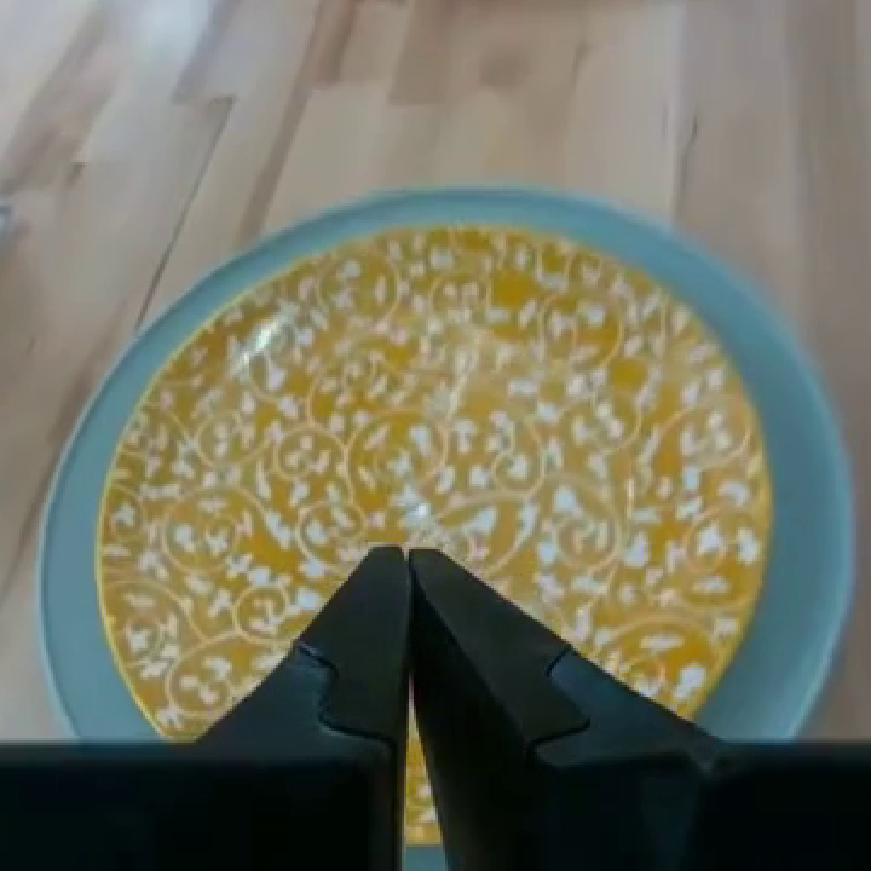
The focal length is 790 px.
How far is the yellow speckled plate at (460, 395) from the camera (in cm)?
25.7
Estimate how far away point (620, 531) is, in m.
0.238
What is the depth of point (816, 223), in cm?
28.5
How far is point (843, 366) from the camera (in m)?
0.256
